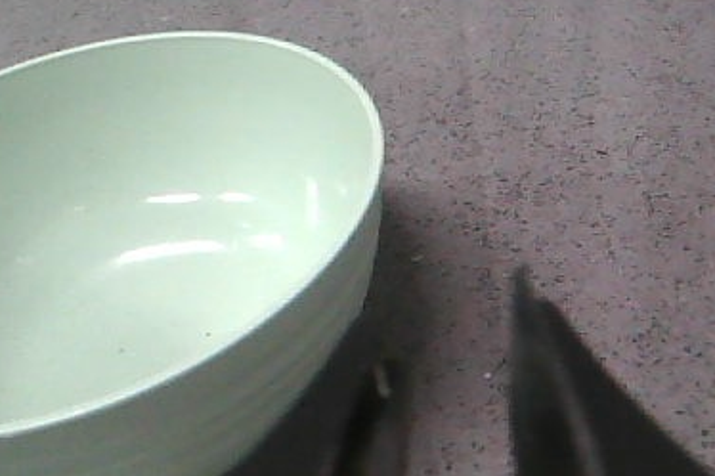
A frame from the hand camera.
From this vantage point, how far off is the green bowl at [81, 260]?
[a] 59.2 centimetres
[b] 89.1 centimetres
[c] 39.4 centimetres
[c] 39.4 centimetres
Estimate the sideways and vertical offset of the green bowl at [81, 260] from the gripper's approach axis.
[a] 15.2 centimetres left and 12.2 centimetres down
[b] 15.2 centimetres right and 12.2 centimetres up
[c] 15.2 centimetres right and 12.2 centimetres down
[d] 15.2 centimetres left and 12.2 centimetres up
[a] 15.2 centimetres left and 12.2 centimetres down
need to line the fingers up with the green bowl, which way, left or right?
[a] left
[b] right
[a] left
